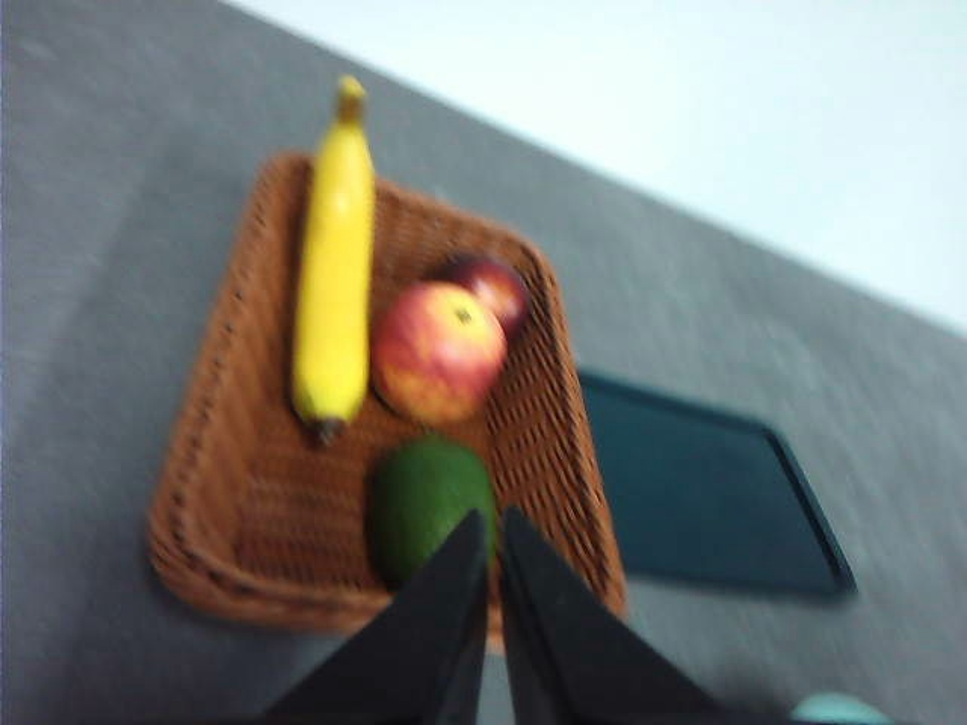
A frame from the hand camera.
1. Sweeping a ruler's edge bottom-to-top across the picture, which object does it meet first, the yellow banana or the avocado? Return JSON.
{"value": "the avocado"}
2. In the camera image, which one lacks the other on its right side: the yellow banana or the darker red fruit at pixel (491, 286)? Return JSON.
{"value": "the darker red fruit"}
3. Sorting detections by x ascending, would the yellow banana come before or after an object sitting exactly at the image centre? Return JSON.
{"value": "before"}
4. If the photo were rotated a quarter turn clockwise, would the wicker basket at pixel (228, 500) end up nearer the bottom or top? Return JSON.
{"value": "top"}
